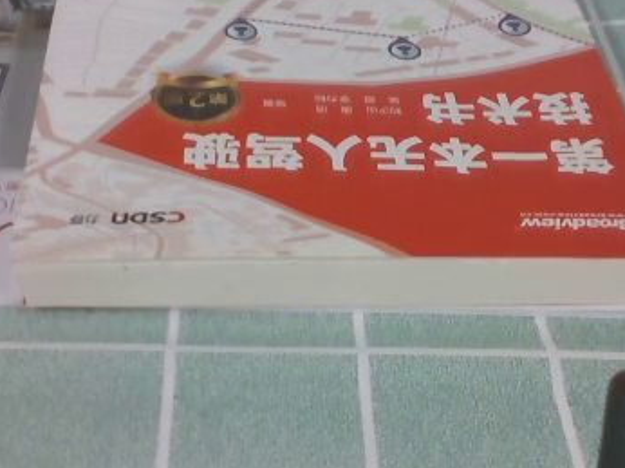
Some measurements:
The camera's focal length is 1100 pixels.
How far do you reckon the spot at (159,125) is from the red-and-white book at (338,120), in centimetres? roughly 5.5 cm
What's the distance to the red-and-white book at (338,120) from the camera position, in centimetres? I'd say 33.5 cm.
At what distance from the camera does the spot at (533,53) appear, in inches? Its depth is about 14.3 in.
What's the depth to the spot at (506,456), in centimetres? About 26.6 cm.
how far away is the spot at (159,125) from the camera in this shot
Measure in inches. The depth is 13.1 in.
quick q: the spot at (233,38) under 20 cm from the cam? no
